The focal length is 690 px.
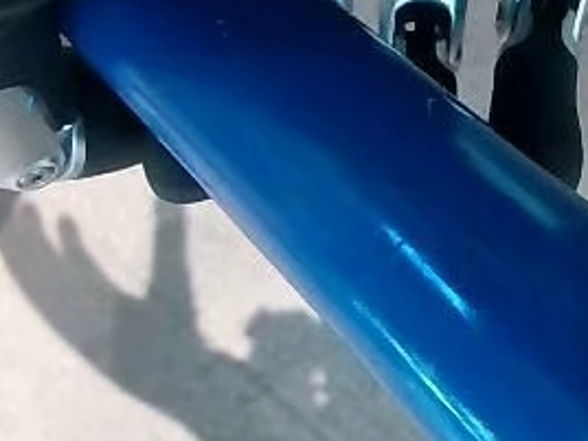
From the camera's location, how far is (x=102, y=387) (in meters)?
0.488

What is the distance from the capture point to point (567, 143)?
4.97 inches

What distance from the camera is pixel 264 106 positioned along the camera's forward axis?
9.4cm

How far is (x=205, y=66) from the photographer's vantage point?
0.325 ft

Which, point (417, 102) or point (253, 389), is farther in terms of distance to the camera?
point (253, 389)

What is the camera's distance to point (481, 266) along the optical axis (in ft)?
0.264

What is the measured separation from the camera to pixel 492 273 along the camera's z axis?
80 mm

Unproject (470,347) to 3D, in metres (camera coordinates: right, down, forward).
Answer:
(0.020, 0.015, 0.079)

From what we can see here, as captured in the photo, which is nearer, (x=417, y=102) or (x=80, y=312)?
(x=417, y=102)

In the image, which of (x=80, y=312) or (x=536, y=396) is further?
(x=80, y=312)

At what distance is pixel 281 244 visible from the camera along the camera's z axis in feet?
0.307

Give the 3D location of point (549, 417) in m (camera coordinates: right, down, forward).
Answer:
(0.028, 0.021, 0.075)

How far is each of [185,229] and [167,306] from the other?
0.055 meters

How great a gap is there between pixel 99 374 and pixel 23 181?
39.8cm

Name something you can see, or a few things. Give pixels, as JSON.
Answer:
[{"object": "blue handle", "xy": [393, 238]}]

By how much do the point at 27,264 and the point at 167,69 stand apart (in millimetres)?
439

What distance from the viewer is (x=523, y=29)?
133mm
